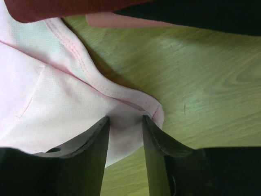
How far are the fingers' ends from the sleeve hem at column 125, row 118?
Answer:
0.4 cm
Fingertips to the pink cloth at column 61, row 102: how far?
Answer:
6.3 cm
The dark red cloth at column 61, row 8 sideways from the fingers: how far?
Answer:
Left: 3.1 cm
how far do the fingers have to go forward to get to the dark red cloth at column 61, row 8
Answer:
0.8 cm
